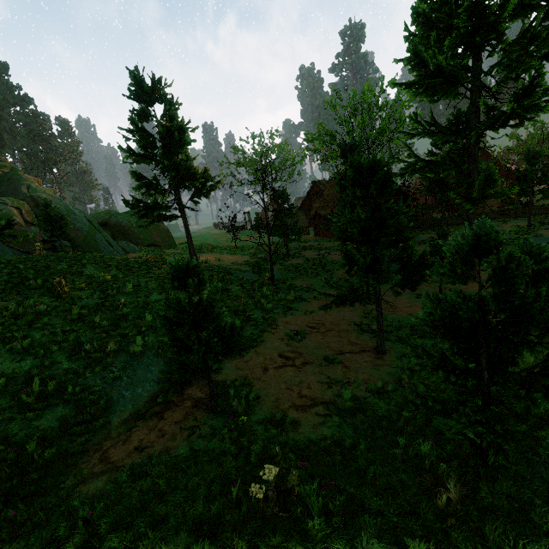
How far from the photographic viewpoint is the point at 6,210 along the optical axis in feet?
60.6

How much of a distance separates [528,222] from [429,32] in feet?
60.6

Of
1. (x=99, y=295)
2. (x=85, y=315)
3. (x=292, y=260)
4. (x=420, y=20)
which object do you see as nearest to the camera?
(x=85, y=315)

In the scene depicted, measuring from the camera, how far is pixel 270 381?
7.57 metres

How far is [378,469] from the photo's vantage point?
4.21 metres

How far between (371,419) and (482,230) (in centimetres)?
424

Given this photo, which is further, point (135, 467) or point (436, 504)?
point (135, 467)

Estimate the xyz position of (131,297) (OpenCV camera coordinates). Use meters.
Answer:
(-6.15, 0.98, 11.81)

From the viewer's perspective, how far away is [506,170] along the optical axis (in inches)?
1378

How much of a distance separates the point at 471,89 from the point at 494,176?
5380mm

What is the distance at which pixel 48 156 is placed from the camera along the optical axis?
59.6 metres

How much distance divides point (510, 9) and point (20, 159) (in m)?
92.6

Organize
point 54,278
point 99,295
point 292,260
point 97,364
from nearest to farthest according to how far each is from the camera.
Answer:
1. point 97,364
2. point 99,295
3. point 54,278
4. point 292,260

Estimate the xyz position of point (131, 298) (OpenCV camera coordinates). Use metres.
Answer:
(-6.04, 1.00, 11.60)

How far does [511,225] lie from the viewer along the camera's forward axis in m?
25.1

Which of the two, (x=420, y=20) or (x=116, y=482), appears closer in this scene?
(x=116, y=482)

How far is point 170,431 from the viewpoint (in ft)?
18.9

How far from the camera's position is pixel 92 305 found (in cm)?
1055

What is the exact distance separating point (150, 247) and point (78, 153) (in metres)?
65.6

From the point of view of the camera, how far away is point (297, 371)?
8031mm

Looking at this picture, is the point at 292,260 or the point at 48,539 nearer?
the point at 48,539

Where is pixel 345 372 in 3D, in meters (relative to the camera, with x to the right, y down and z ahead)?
(2.02, 2.81, 7.85)

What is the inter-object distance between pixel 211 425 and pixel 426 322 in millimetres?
4689
